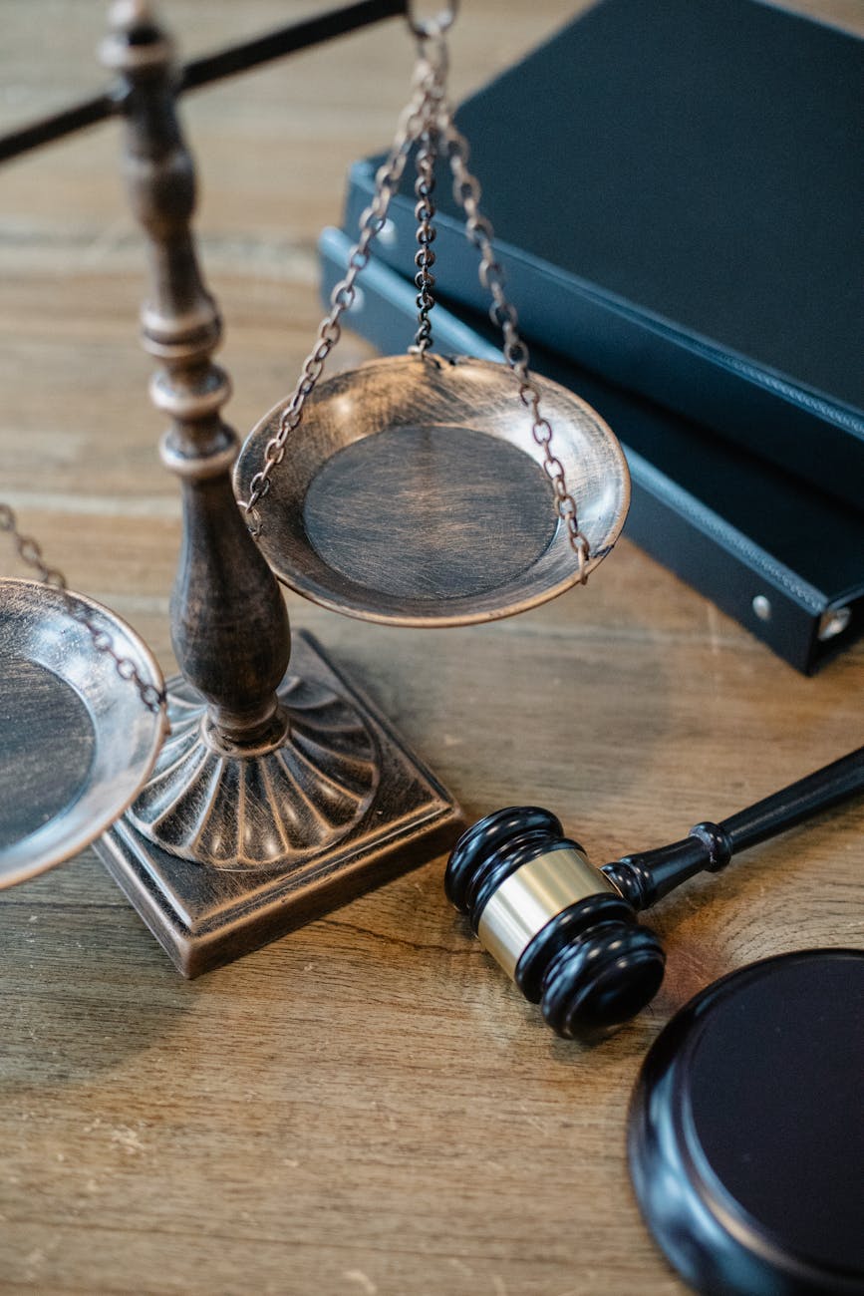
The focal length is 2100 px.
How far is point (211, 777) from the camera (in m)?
0.571
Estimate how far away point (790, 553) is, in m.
0.633
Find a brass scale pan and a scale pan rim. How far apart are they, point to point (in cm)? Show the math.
Brass scale pan: at (434, 493), depth ~ 57.1 cm
Scale pan rim: at (487, 420), depth ~ 58.8 cm
Gap across the image ~ 2.7 cm
Depth gap = 58.8 - 57.1 = 1.7 cm
Total distance = sqrt(gap across the image**2 + depth gap**2) = sqrt(2.7**2 + 1.7**2) = 3.2 cm
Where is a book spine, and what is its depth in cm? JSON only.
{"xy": [653, 490], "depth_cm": 65.5}
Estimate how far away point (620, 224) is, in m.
0.689
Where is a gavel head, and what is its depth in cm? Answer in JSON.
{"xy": [553, 920], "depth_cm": 52.8}
